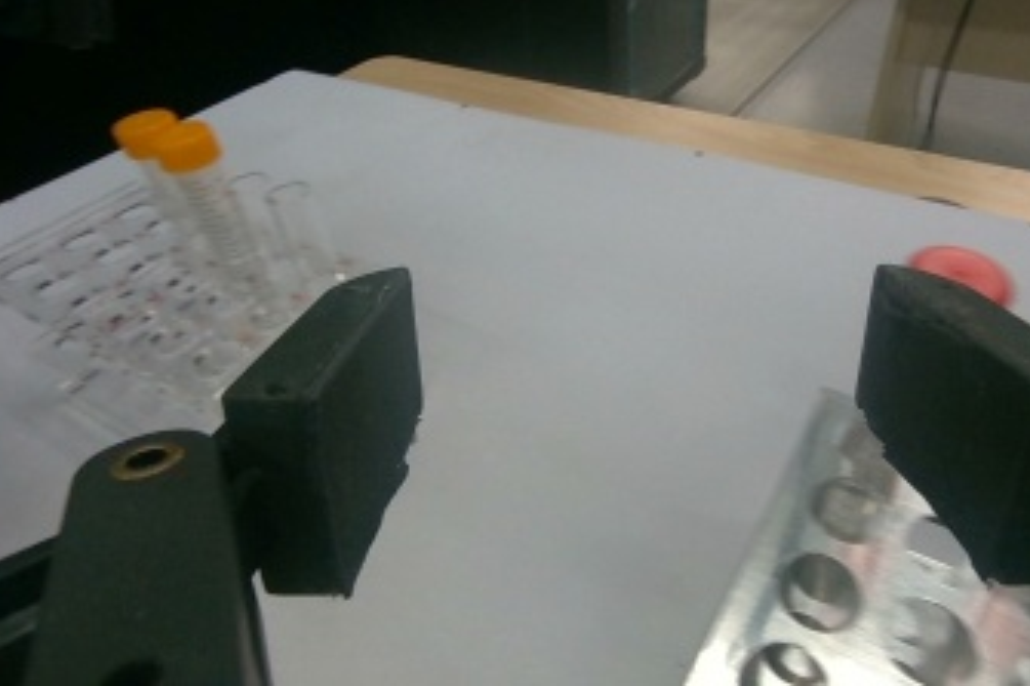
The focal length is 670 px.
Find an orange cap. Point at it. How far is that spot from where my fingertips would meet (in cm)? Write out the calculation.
Where the fingertips would meet: at (645, 355), depth ≈ 11.2 cm
Orange cap: at (189, 149), depth ≈ 23.3 cm
Forward = object depth - fingertip depth = 23.3 - 11.2 = 12.1 cm
Right of the fingertips ≈ -15.0 cm
Down from the fingertips ≈ -6.5 cm
Straight-line distance = √(forward² + right² + down²) = √(12.1² + (-15.0)² + (-6.5)²) = 20.3 cm
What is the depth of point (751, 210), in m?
0.40
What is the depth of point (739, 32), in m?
2.62
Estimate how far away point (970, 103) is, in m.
2.06
